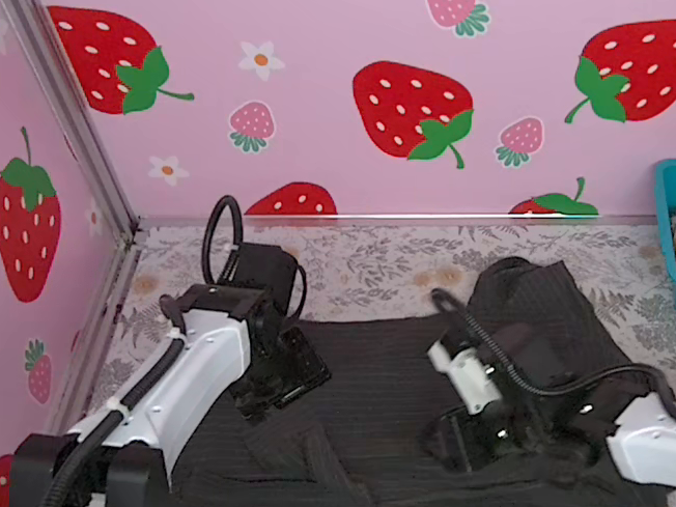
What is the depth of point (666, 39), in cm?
101.7
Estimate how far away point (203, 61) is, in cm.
105.2
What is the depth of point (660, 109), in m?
1.12
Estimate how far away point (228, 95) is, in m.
1.09
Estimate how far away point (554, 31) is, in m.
1.02
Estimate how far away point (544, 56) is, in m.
1.05
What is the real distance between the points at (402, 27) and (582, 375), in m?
0.57
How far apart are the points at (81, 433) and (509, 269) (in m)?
0.73
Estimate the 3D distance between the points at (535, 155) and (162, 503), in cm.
83.4
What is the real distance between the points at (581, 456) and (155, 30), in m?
0.80
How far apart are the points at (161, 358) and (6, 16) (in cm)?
64.3
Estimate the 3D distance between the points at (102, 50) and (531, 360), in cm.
75.6
